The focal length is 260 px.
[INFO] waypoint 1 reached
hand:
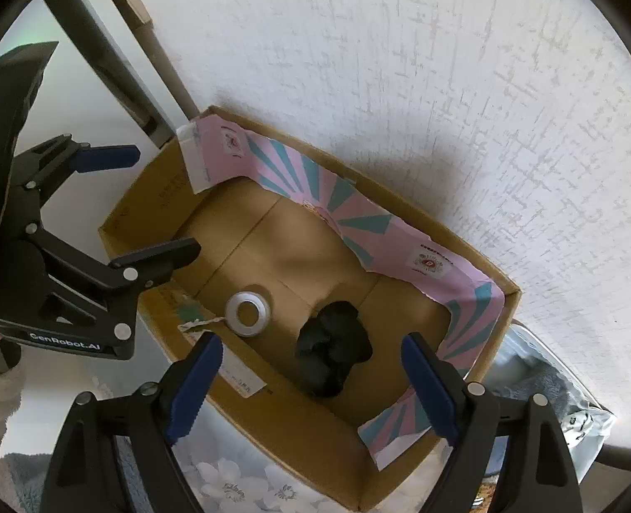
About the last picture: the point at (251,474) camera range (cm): 18.4
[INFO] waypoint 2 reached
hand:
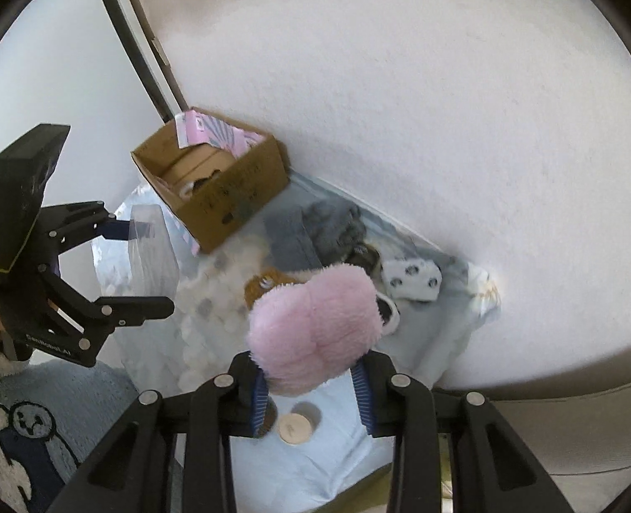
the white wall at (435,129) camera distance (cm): 17.2
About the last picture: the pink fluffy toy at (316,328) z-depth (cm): 8.6
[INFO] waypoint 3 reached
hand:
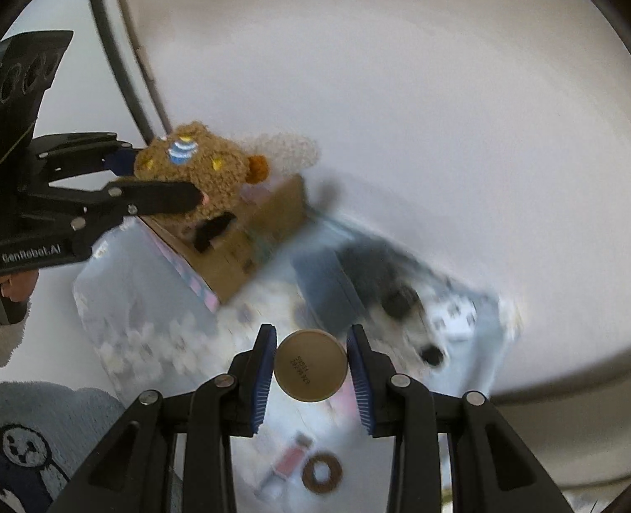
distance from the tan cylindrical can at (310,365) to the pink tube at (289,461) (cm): 19.9
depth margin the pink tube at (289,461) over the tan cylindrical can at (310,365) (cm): 10.1
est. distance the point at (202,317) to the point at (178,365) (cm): 7.3
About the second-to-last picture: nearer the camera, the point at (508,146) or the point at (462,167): point at (508,146)
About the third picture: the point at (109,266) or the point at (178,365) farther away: point at (109,266)
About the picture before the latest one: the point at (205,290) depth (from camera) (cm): 33.0
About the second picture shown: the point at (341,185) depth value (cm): 32.4
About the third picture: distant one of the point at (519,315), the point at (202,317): point at (202,317)
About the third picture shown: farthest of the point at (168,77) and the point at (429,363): point at (168,77)
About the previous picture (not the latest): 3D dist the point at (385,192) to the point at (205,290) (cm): 26.6
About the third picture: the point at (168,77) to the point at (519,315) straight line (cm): 62.2
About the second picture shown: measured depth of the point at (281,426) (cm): 22.8
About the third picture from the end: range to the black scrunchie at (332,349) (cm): 19.7
